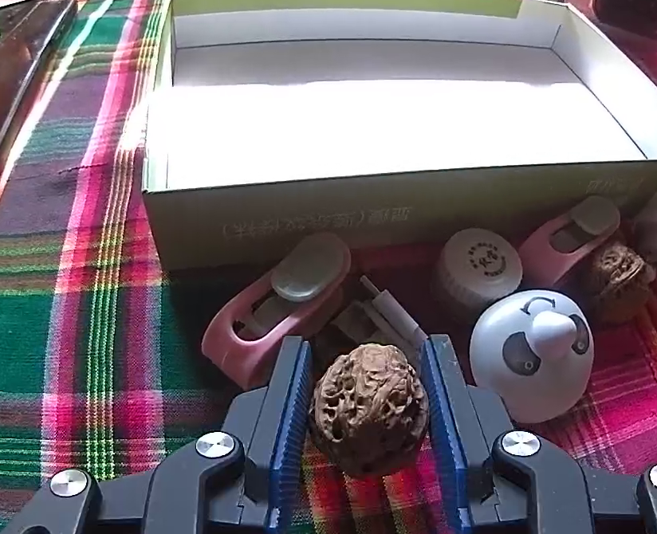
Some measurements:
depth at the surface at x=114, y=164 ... 18.3 centimetres
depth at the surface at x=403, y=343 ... 13.9 centimetres
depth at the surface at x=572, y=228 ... 15.9 centimetres
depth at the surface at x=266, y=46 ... 23.8 centimetres
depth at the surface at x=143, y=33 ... 24.4 centimetres
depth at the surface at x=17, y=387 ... 12.8 centimetres
